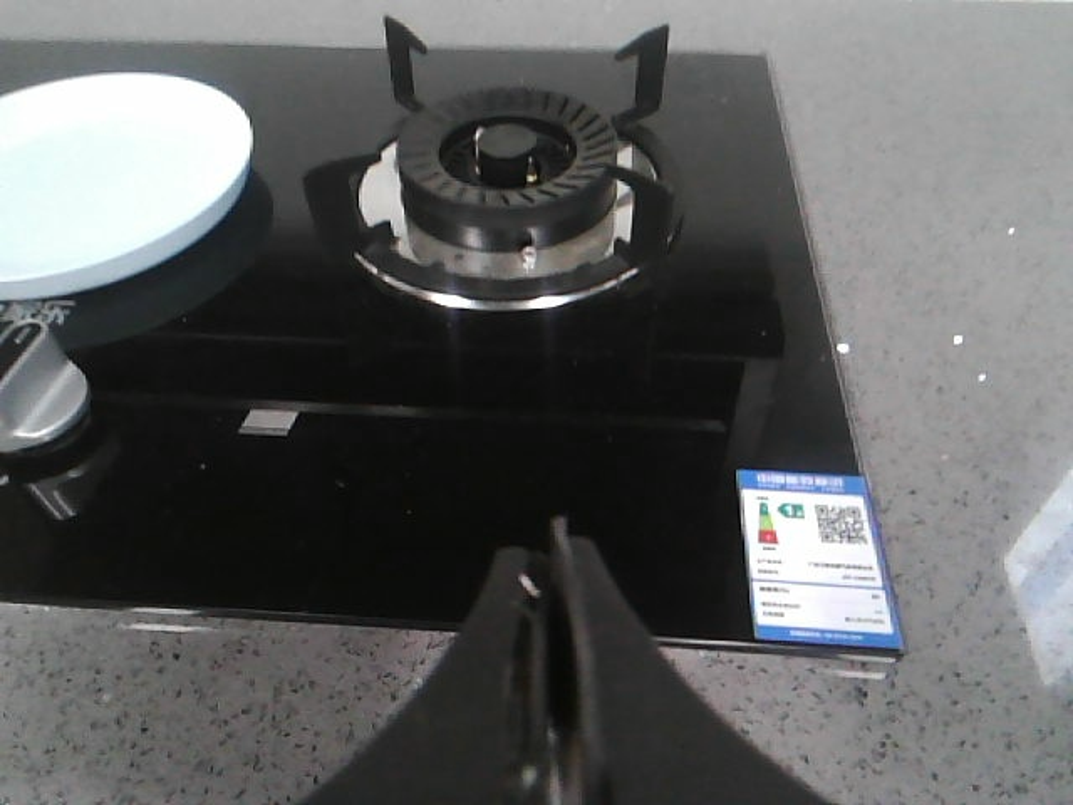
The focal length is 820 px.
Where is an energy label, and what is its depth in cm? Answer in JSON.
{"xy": [812, 554], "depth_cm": 28.1}
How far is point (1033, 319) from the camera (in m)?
0.368
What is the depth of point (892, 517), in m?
0.300
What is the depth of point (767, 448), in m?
0.312
